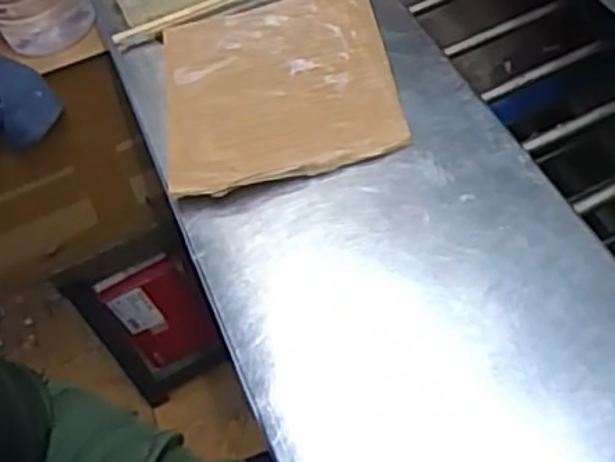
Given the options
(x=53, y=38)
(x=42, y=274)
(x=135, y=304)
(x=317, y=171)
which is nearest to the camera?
(x=317, y=171)

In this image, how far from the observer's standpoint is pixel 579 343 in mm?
477

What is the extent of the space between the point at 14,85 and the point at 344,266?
1.457 feet

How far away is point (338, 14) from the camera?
0.67 metres

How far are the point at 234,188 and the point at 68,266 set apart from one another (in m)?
0.55

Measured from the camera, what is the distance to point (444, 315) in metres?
0.51

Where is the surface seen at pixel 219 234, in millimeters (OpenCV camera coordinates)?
(-59, 1, 566)

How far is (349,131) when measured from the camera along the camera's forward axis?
1.925ft

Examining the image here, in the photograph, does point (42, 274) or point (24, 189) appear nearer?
point (24, 189)

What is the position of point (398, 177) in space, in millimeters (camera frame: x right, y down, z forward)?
(64, -37, 569)

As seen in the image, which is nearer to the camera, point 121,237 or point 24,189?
point 24,189

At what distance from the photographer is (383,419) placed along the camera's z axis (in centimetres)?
48.1

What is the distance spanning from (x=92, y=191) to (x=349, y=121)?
1.576ft

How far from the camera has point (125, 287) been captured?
1186 millimetres

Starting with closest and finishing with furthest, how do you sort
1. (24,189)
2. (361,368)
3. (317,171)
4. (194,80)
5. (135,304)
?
(361,368) → (317,171) → (194,80) → (24,189) → (135,304)

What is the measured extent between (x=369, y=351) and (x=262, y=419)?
73mm

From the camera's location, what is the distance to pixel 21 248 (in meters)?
1.00

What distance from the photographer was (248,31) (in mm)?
673

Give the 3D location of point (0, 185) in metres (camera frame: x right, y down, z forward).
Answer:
(-0.331, -0.051, 0.924)

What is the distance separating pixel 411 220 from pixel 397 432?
140 mm

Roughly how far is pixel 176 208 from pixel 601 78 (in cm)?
48.3

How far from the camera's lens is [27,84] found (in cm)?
81.1

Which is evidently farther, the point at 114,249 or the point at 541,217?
the point at 114,249
